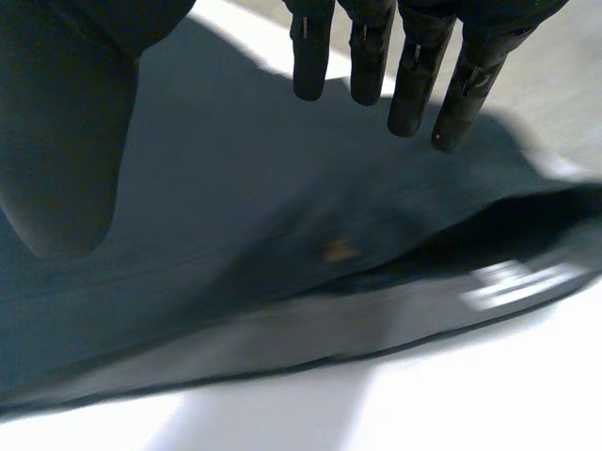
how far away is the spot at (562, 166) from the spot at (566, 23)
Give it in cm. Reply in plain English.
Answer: It's about 21.2 cm.
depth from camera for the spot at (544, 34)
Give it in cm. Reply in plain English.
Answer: Roughly 54.6 cm from the viewpoint.
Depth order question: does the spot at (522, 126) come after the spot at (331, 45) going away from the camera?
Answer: no
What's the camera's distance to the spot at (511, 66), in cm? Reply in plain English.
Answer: Around 58.3 cm.
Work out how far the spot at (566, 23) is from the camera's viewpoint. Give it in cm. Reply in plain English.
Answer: About 52.9 cm.
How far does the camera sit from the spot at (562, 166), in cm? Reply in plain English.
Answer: That's 59.7 cm.
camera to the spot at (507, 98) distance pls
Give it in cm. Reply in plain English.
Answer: Close to 60.4 cm.
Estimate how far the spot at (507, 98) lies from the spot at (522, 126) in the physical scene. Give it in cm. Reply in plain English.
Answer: About 5.3 cm.
